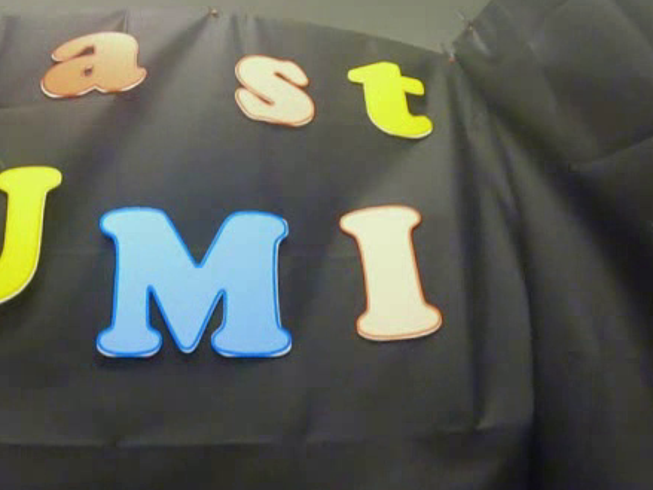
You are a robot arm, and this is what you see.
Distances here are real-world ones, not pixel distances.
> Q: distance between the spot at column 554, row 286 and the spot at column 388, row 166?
42.7 cm
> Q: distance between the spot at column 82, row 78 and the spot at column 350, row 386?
89.0 cm
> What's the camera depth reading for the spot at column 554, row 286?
89.6 cm
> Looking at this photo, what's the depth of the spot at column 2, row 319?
66.6 cm
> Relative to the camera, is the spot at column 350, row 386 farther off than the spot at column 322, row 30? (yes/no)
no
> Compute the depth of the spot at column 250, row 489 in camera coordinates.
69.8 cm
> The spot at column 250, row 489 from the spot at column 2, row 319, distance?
53.8 cm
